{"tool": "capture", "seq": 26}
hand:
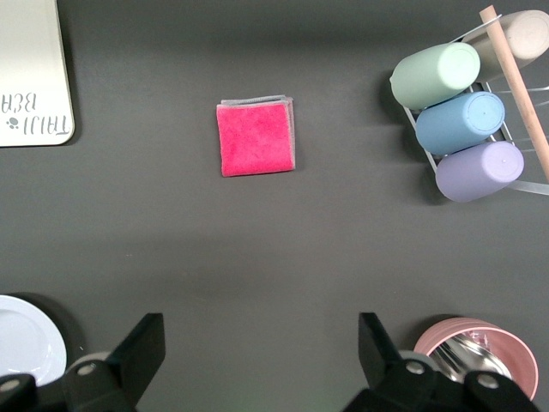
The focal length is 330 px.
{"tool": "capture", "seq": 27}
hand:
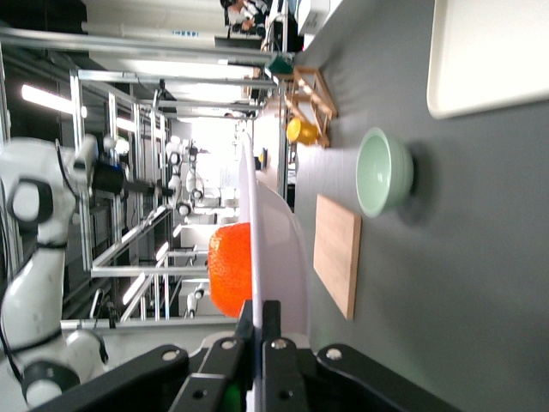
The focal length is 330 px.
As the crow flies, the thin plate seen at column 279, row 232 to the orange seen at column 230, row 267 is 0.045m.
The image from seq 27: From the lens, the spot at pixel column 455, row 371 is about 0.400m away.
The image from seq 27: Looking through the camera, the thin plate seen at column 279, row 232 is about 0.185m away.
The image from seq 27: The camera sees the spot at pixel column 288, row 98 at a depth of 1.133m.
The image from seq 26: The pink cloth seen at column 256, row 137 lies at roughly 0.536m from the camera.
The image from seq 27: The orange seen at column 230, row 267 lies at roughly 0.207m from the camera.
